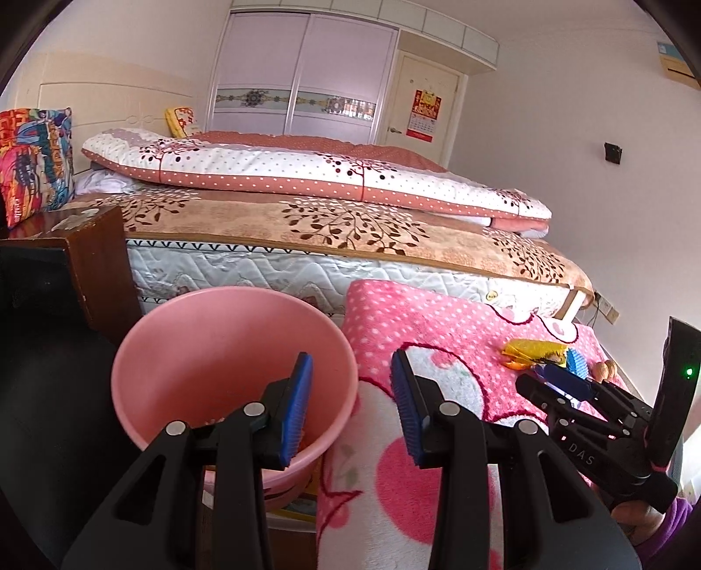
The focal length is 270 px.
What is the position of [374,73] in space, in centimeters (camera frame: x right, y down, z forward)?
(23.4, -218.0, 209.2)

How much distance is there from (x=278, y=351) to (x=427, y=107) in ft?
11.943

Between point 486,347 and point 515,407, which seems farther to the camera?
point 486,347

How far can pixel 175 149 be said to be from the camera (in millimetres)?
609

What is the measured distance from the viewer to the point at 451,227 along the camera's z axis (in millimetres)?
763

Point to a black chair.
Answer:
(40, 395)

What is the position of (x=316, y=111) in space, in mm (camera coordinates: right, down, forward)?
(-347, -1748, 2235)

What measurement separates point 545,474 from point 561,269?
100.7 centimetres

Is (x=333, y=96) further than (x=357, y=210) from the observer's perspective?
Yes

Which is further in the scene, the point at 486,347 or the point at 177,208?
the point at 177,208

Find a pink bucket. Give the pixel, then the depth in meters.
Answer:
(228, 347), 0.312 meters

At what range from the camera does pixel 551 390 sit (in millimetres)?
150

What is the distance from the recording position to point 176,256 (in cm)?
50.8

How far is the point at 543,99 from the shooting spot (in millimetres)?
1518

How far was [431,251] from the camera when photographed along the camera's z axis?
0.614 meters

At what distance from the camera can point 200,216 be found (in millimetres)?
526

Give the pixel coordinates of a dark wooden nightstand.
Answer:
(92, 263)

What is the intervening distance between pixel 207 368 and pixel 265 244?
299mm

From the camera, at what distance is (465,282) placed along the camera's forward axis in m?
0.678

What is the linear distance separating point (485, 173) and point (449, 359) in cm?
294.4
